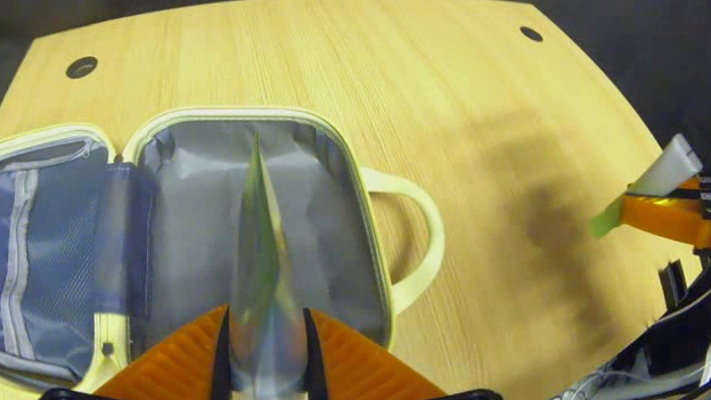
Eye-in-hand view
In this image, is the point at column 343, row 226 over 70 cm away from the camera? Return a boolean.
false
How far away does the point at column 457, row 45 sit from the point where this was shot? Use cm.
The depth is 58.0 cm.
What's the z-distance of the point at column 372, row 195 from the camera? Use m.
Close to 0.399 m.
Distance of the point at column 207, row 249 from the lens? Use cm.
Somewhere near 33.0 cm.
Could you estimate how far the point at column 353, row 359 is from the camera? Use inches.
About 4.6 in from the camera.
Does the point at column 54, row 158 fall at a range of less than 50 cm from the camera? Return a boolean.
true
